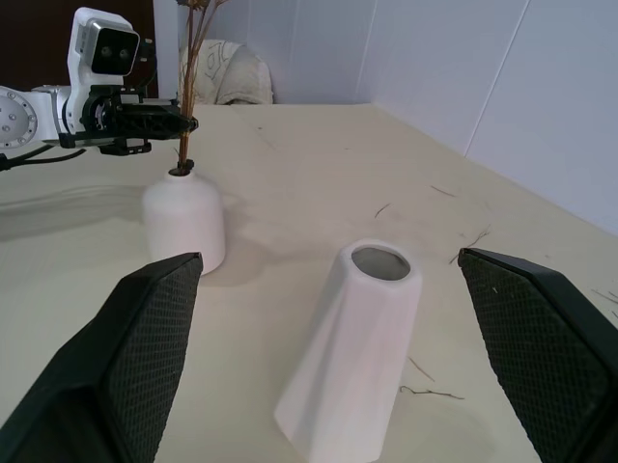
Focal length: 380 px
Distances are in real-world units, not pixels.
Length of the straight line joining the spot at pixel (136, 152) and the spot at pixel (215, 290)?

15.4 centimeters

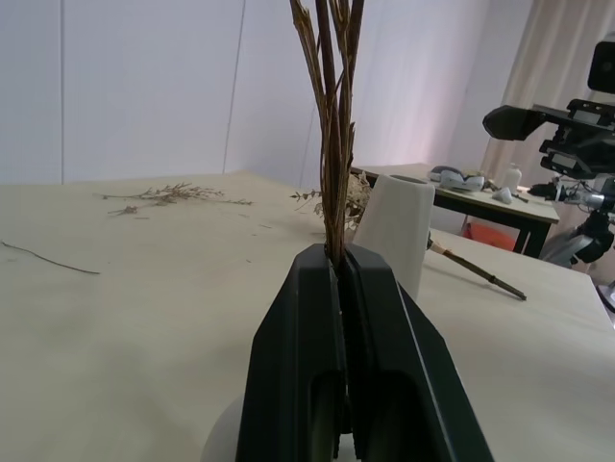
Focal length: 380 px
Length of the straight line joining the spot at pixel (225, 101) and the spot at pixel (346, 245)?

86.9 centimeters

